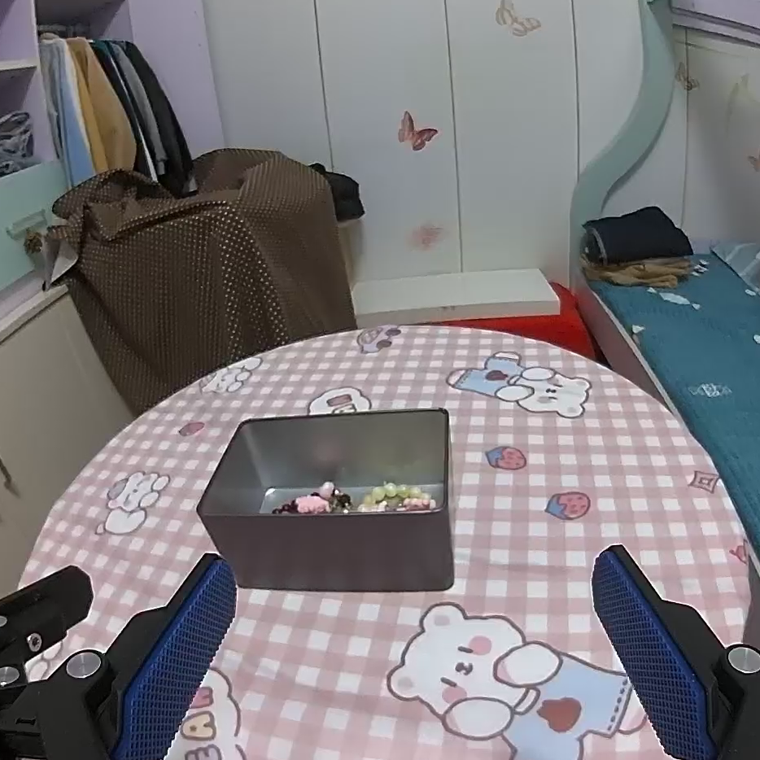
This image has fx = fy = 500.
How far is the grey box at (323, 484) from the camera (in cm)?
32.6
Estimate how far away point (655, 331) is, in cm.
112.0
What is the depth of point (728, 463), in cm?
73.8
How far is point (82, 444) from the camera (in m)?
0.95
